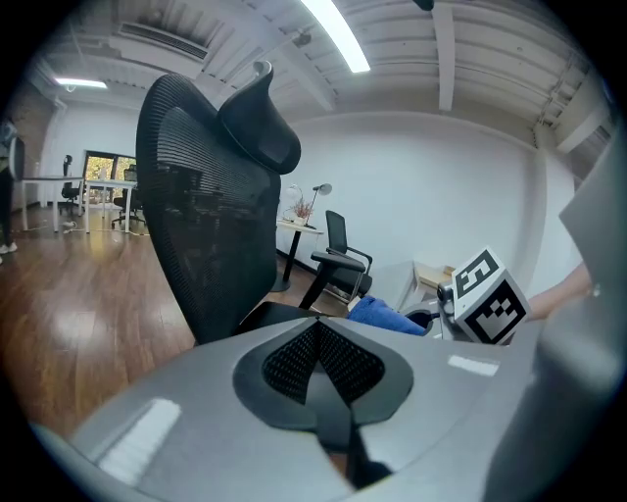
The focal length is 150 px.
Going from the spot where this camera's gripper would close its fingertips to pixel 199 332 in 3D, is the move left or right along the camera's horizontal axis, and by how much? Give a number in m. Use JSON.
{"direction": "left", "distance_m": 0.186}

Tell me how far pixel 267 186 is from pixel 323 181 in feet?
6.410

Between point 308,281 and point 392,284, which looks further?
point 308,281

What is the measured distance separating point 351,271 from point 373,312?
54.61 inches

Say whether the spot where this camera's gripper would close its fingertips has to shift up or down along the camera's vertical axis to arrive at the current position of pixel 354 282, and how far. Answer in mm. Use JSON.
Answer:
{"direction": "down", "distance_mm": 258}

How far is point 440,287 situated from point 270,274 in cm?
50.3

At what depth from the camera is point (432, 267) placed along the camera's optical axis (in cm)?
140.0

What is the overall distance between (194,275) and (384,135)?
2.379 meters

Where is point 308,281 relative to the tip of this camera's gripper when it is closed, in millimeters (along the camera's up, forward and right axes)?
(-440, 1906, -89)

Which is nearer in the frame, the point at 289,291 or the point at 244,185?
the point at 244,185

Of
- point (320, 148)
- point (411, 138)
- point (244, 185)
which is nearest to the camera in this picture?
point (244, 185)

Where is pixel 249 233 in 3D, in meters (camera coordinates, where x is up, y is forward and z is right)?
(0.032, 0.359, -0.165)

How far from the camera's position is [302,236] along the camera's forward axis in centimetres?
245.2

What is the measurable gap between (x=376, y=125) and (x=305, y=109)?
163.9cm

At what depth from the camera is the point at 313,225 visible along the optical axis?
7.636ft

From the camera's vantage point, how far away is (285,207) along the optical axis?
2.648 meters

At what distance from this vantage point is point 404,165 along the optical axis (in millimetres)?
1523

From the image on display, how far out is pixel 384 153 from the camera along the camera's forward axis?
164.4 cm

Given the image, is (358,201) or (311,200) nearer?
(358,201)

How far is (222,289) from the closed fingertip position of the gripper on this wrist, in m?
0.235

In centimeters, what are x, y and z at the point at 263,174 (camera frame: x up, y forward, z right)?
(20.9, 39.1, -14.7)

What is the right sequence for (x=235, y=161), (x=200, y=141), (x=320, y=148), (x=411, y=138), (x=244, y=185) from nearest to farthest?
(x=200, y=141) < (x=235, y=161) < (x=244, y=185) < (x=411, y=138) < (x=320, y=148)

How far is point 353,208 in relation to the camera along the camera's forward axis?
194.2 cm

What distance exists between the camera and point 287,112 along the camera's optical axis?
259.8cm

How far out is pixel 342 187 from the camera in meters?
2.021

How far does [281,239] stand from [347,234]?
1.284m

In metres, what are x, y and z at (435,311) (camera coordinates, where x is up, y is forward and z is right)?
(-0.087, 0.157, 0.163)
